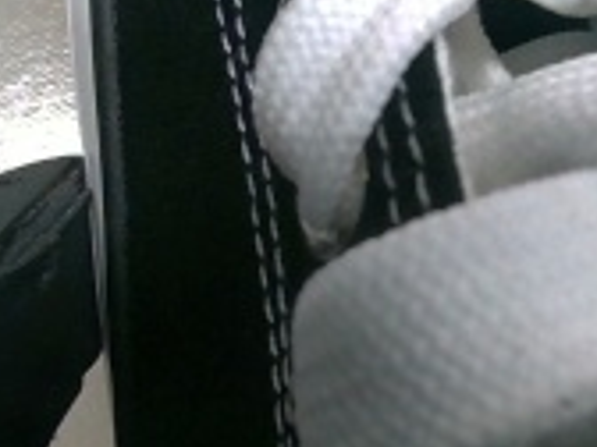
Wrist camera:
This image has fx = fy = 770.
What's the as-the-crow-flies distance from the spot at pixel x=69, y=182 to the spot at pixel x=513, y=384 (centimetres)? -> It's about 6.1 cm.
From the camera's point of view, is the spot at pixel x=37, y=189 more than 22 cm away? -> No
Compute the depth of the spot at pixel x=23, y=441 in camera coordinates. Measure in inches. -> It's roughly 3.2 in from the lens.
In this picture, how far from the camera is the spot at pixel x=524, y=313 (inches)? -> Roughly 2.3 in from the viewpoint.
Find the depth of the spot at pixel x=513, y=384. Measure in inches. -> Around 2.3 in.
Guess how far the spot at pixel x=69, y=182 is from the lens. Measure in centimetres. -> About 9.6 cm from the camera.
